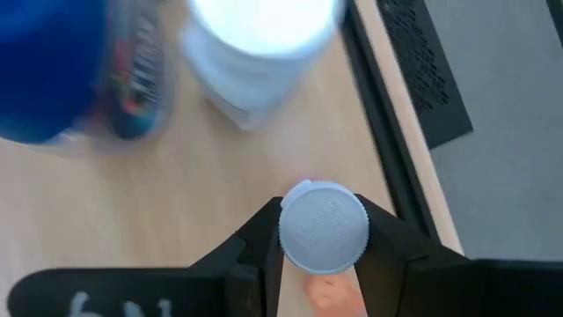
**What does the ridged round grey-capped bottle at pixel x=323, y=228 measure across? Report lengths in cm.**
approximately 2.6 centimeters

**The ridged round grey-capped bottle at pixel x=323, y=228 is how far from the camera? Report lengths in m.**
approximately 0.083 meters

